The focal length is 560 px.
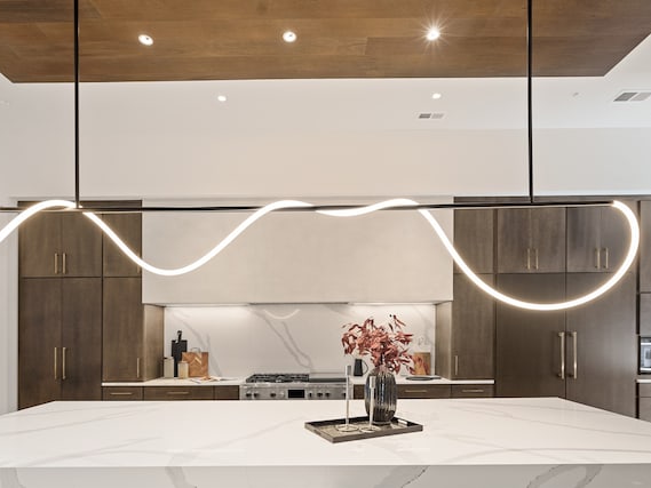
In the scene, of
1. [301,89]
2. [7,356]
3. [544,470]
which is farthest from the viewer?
[7,356]

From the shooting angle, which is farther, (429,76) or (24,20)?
(429,76)

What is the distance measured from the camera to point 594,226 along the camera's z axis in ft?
14.9

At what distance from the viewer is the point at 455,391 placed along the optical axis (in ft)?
14.5

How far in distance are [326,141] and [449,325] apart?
1.82m

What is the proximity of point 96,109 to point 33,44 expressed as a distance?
1.44 m

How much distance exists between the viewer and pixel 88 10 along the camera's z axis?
89.5 inches

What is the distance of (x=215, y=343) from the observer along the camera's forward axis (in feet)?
16.3

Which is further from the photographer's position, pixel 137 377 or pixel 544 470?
pixel 137 377

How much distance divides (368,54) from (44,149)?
3.14 metres

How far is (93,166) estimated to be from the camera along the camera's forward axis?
453 cm

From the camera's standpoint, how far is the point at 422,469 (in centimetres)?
173

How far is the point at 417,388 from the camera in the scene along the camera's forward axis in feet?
14.3

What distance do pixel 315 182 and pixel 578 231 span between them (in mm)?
2176

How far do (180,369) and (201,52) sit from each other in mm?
2930

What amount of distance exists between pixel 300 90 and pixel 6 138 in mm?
2642

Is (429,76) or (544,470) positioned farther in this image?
(429,76)

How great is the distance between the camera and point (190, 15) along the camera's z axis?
2.34 meters

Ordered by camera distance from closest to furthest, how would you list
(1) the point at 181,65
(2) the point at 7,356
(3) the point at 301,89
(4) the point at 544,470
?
(4) the point at 544,470
(1) the point at 181,65
(3) the point at 301,89
(2) the point at 7,356

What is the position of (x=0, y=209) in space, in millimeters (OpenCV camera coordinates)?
(-1238, -131, 2104)

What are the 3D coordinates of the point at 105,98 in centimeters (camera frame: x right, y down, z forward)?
(-147, -98, 371)

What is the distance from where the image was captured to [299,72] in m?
2.89

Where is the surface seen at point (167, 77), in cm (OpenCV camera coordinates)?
(-85, -90, 299)
